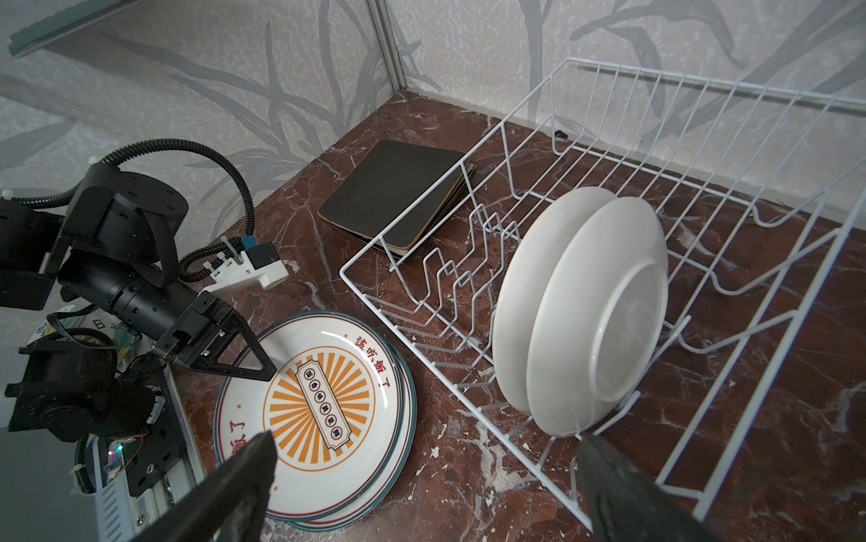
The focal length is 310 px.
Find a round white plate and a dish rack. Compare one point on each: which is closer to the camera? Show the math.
Round white plate: at (555, 228), depth: about 22.3 cm
Dish rack: at (717, 127), depth: about 40.7 cm
Compare the depths: 22.3 < 40.7
Closer to the camera: round white plate
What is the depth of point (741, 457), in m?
0.268
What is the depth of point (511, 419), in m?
0.328
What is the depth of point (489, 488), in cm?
30.2
